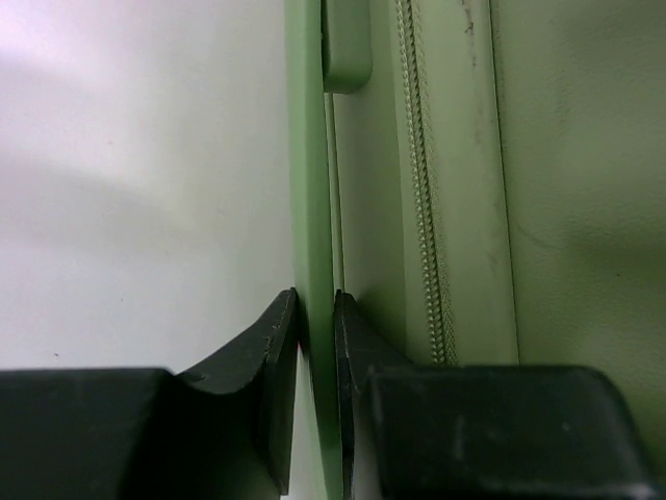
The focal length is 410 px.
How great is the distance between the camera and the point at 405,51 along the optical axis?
11.5 centimetres

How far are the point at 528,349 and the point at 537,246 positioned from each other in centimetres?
2.7

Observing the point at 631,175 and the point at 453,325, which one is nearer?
the point at 631,175

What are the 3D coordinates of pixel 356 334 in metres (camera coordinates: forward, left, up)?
(0.101, -0.005, -0.021)

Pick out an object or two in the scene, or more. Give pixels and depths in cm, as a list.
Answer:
- zipper tape [421, 208]: 11.5 cm

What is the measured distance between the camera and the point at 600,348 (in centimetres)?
8.6

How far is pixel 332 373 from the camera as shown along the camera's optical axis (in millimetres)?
126

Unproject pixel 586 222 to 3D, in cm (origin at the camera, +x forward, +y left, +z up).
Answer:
(8.6, -5.3, 0.6)

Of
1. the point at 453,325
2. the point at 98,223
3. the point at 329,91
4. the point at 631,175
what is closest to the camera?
the point at 631,175

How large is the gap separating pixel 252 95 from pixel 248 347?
138 millimetres

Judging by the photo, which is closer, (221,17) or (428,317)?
(428,317)

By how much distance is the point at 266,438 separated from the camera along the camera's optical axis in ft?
0.275

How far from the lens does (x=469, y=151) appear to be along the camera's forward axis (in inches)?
4.17

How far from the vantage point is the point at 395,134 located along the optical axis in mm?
122

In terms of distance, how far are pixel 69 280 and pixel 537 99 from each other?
184mm

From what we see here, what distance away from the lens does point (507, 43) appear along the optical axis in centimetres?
9.8

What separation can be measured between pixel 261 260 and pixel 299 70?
101 millimetres

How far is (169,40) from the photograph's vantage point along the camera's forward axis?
0.175m
